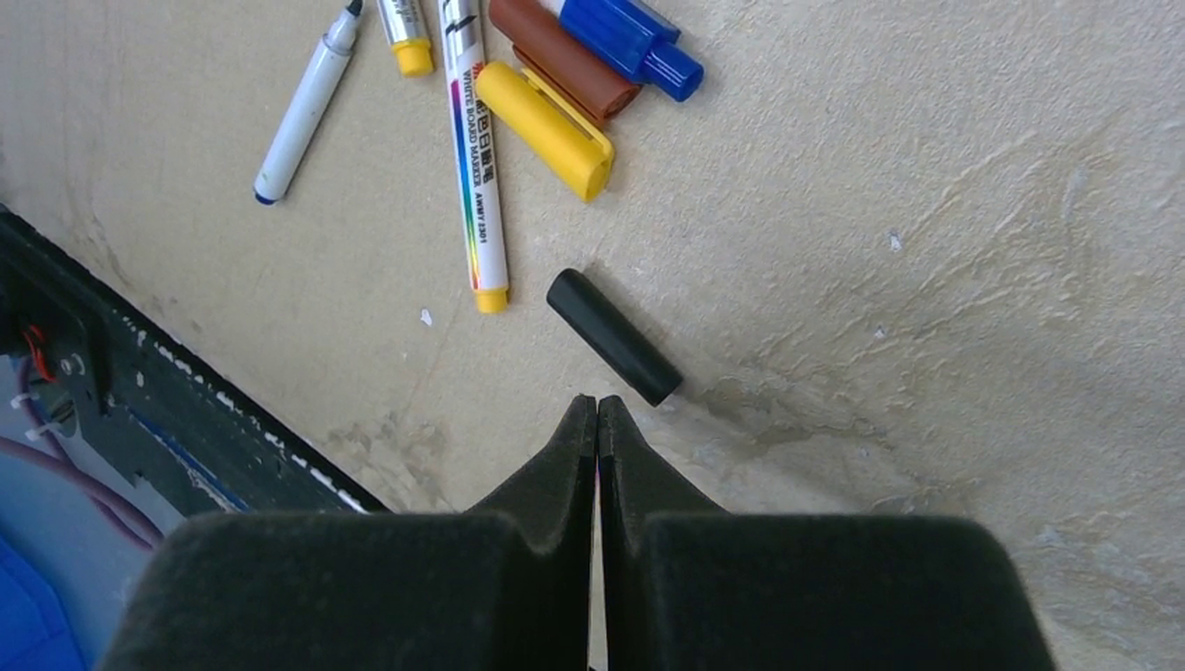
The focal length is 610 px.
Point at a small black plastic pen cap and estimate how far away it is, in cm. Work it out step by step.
Location: (594, 318)
Opposite edges: (556, 279), (670, 393)
Apparent size = sqrt((670 - 556)^2 + (393 - 279)^2) = 161 px
Real size ≈ 4.1 cm
Distance from the camera = focal length * real size / apparent size = 610 * 4.1 / 161 = 15.5 cm
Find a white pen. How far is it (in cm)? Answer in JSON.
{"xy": [334, 48], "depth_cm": 17.7}
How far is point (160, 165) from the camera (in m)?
0.26
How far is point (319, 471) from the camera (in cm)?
26.9
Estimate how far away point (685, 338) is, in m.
0.15
